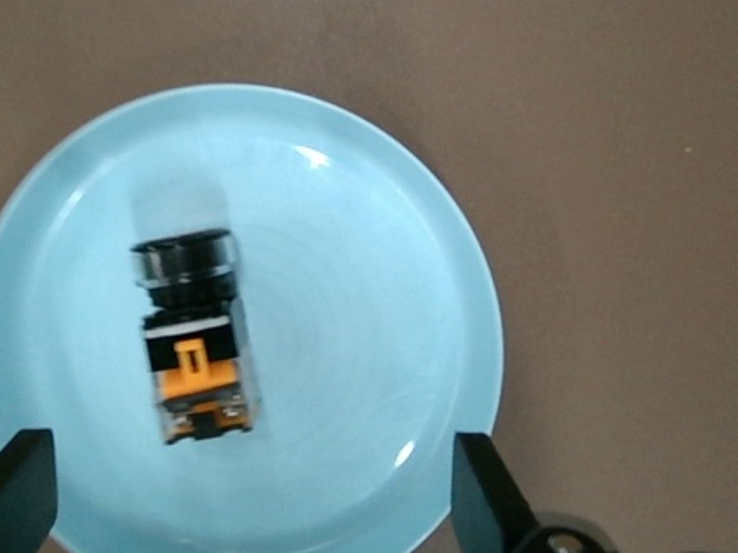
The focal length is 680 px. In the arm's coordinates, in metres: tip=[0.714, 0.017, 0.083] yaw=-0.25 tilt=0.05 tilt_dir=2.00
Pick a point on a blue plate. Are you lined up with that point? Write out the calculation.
Blue plate: at (366, 280)
Going straight down, the gripper lands at: (276, 373)
Error right in the picture: about 0.033 m
Error up in the picture: about 0.034 m
Picture right, in the arm's axes = (cos(yaw), sin(yaw)) = (cos(-0.25), sin(-0.25)) = (0.969, -0.247)
Picture up, in the arm's axes = (-sin(yaw), cos(yaw)) = (0.247, 0.969)
Move = error right * picture right + error up * picture up = 0.033 * (0.969, -0.247) + 0.034 * (0.247, 0.969) = (0.040, 0.025) m
Target = tip + move = (0.714, 0.017) + (0.040, 0.025) = (0.754, 0.042) m
Distance to move = sqrt(0.040^2 + 0.025^2) = 0.047 m
Lined up (within 0.02 m)? 0.047 >= 0.02, so no
